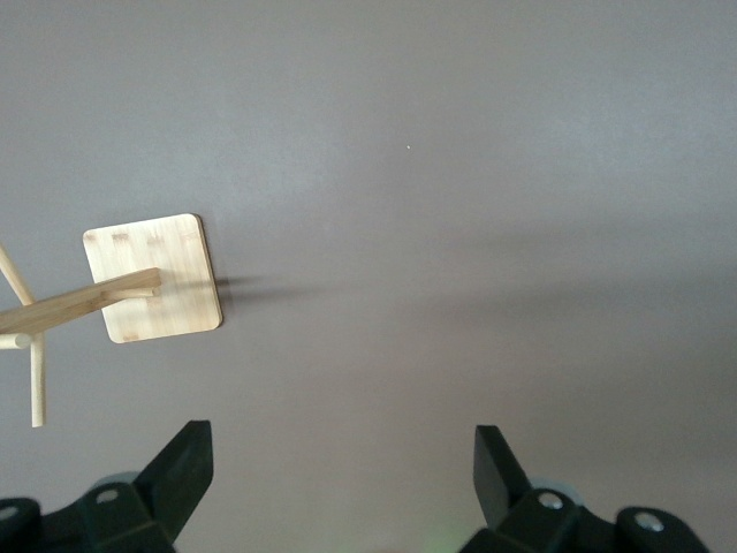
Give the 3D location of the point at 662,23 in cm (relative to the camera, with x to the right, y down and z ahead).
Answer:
(35.4, -31.4, 54.0)

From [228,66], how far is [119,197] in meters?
0.227

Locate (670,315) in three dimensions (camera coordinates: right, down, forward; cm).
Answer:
(41.0, 4.6, 60.7)

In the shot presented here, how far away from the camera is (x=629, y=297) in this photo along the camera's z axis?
60.4cm

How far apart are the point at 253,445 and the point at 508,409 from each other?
0.376 meters

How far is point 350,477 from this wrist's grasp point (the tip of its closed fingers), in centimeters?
55.1

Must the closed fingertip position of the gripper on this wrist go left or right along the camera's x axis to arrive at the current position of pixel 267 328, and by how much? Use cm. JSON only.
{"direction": "left", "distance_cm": 13.6}

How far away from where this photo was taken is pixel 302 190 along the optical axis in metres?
0.588

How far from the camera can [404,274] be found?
606 millimetres

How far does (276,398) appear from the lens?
644 millimetres

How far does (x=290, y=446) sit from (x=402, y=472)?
17.0 centimetres

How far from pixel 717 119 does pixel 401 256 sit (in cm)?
43.4

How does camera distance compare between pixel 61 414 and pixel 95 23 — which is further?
pixel 61 414

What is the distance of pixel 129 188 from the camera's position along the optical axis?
0.592 meters

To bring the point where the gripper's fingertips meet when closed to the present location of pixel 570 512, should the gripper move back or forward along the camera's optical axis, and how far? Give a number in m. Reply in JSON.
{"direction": "back", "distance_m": 0.062}

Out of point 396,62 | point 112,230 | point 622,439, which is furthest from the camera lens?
point 622,439

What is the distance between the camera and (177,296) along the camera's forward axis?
608 millimetres

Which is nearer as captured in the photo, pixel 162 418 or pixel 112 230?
pixel 112 230

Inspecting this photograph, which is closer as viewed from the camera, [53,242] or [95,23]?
[95,23]

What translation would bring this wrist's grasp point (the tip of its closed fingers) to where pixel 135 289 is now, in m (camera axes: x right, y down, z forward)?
(-0.251, -0.053, 0.325)

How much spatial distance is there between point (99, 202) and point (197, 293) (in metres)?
0.179

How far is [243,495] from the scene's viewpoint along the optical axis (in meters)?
0.675

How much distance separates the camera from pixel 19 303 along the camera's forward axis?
2.062 ft

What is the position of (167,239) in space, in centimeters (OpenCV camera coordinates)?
(-27.3, -5.7, 59.4)

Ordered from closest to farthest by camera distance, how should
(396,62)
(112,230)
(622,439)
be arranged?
(396,62)
(112,230)
(622,439)

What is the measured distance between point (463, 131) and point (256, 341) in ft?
1.303

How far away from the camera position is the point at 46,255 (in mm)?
612
